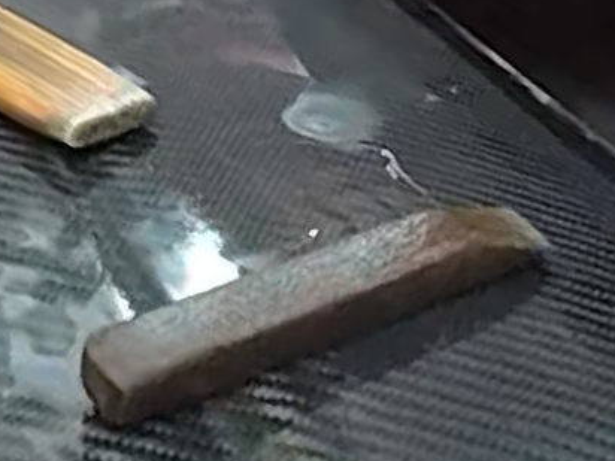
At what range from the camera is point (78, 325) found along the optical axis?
27.1cm

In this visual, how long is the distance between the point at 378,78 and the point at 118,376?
0.202 metres

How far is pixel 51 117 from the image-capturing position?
12.76 inches

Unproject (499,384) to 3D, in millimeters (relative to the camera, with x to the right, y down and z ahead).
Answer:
(69, 55, 370)

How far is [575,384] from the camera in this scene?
0.364 metres

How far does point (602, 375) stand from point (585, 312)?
0.023 meters

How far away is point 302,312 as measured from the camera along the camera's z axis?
0.256m

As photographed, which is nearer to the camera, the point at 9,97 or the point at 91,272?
the point at 91,272

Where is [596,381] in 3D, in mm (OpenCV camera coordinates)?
(101, 53, 362)

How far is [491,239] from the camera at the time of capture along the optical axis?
0.290 meters

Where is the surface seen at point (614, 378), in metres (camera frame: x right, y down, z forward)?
(0.107, 0.052, 0.361)

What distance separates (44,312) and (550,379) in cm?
18.3

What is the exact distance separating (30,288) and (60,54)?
104mm

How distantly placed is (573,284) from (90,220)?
169 mm

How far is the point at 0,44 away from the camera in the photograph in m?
0.357

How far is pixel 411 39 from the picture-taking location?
0.437m

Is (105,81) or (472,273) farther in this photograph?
(105,81)

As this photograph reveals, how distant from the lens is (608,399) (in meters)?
0.361

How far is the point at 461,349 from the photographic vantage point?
37.4 centimetres

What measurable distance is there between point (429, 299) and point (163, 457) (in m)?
0.109
